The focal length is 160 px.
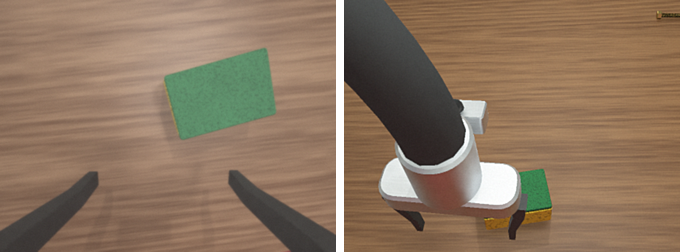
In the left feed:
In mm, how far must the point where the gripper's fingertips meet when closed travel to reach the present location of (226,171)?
96

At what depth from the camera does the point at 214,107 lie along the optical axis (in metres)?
0.14

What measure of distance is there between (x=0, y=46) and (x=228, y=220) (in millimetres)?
309

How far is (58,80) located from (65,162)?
86 millimetres

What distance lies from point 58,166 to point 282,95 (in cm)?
25.8

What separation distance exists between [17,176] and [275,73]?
303 millimetres

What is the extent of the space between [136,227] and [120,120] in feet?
0.44

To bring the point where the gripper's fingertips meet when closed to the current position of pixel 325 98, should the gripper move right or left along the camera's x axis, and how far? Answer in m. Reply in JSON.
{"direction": "right", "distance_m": 0.177}

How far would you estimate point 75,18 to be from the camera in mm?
155

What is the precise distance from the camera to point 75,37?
15.9 cm

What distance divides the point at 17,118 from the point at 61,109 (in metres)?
0.05

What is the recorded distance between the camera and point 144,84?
0.17 metres

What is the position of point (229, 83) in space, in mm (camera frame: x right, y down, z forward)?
(50, -34, 133)

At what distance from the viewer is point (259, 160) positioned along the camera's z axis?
19.1 centimetres

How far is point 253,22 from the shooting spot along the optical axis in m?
0.16

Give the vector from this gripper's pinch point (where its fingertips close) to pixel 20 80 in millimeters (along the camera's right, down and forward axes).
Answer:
(-144, -86, 35)

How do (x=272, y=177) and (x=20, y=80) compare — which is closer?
(x=20, y=80)

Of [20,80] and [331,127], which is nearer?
[20,80]

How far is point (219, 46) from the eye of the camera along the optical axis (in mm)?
166

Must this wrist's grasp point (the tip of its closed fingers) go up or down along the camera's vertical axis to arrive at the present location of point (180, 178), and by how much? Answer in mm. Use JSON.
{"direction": "down", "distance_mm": 20}

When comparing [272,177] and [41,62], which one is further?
[272,177]

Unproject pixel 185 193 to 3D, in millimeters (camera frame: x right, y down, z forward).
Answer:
(21, 81, 194)

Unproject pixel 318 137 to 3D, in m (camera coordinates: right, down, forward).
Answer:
(0.174, 0.013, 0.189)

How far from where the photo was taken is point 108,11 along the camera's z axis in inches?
6.13

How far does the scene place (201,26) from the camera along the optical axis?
16.2 cm
